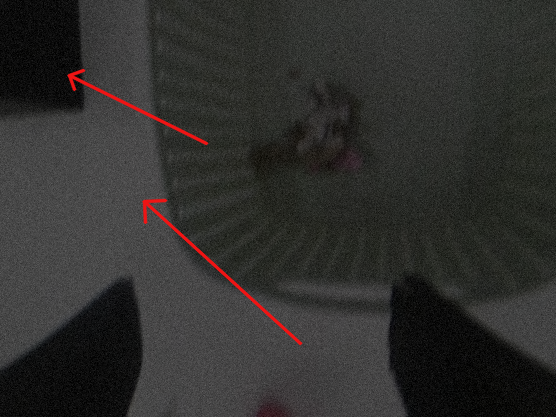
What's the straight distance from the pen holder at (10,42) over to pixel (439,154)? around 22.1 cm
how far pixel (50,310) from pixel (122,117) around 13.3 cm
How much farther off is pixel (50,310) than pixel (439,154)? around 6.8 cm
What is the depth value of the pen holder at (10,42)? around 23.5 cm
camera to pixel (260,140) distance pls around 25.9 cm
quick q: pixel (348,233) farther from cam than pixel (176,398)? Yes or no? no
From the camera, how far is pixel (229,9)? around 23.9 cm
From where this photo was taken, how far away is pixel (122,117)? around 28.5 cm
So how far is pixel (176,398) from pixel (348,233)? around 14.8 cm
